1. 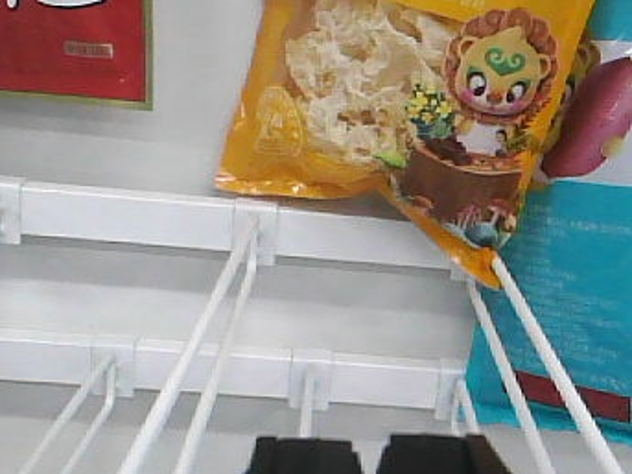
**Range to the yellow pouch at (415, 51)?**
I'd estimate 0.459 m.

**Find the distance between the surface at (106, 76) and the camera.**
About 0.495 m from the camera.

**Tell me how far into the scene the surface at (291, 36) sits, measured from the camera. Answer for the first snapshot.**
0.499 m from the camera.

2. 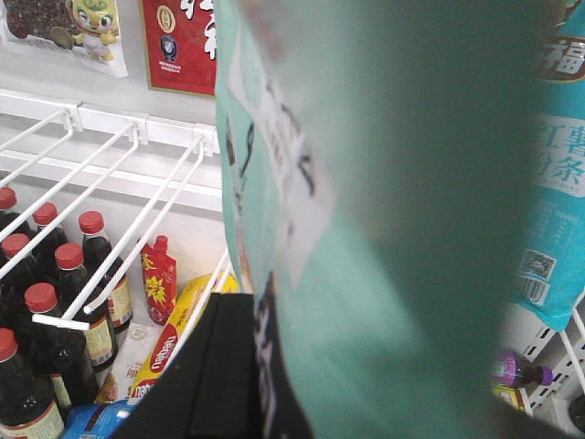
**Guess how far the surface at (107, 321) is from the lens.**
Somewhere near 0.651 m.

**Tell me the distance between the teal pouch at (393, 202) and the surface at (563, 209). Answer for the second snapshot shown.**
roughly 0.448 m

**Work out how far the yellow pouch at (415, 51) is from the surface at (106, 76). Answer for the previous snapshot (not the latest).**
Around 0.165 m.

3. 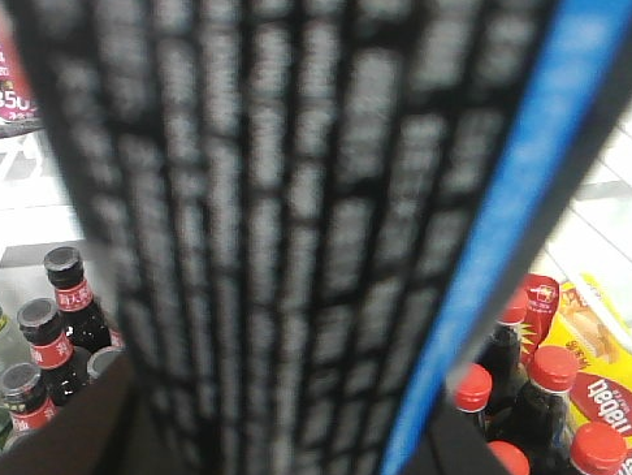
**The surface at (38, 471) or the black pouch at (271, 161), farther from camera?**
The surface at (38, 471), it's more distant.

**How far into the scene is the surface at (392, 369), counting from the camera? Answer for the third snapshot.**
Its depth is about 0.059 m.

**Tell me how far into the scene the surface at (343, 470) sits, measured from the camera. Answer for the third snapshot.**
I'd say 0.068 m.

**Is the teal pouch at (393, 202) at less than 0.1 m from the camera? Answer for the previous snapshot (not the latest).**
Yes.

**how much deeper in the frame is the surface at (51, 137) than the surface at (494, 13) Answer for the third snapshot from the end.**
0.113 m behind.

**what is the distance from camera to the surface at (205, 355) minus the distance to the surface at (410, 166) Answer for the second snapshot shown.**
The surface at (205, 355) is 0.033 m farther back.

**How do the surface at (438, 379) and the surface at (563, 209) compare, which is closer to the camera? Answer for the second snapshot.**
It's the surface at (438, 379).

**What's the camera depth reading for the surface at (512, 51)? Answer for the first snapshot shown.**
Approximately 0.443 m.

